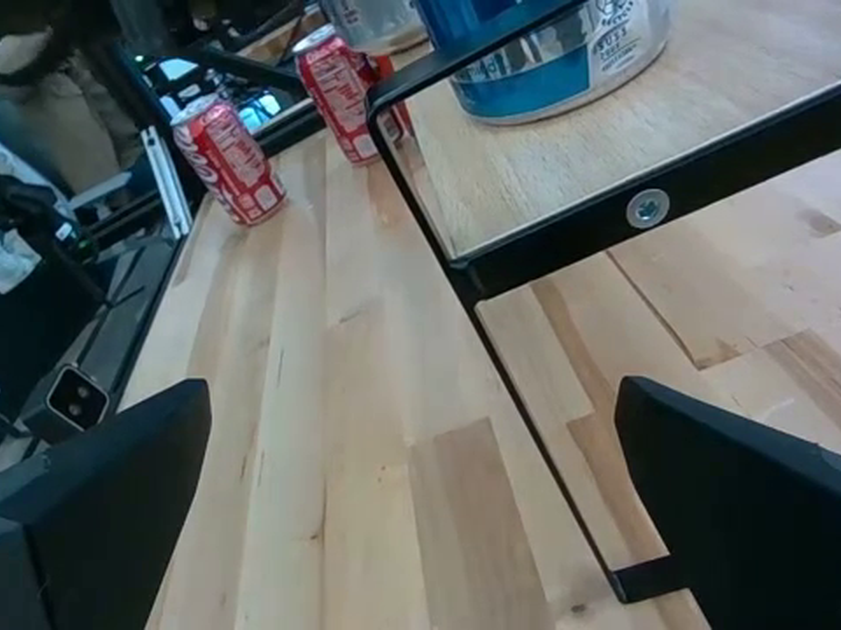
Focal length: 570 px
The span of the red Coca-Cola can at [216, 140] from edge to edge is 6.8 cm.
The longest visible dimension of the red Coca-Cola can at [216, 140] is 13.1 cm.
The camera's distance to the red Coca-Cola can at [216, 140] comes out to 55.6 cm.
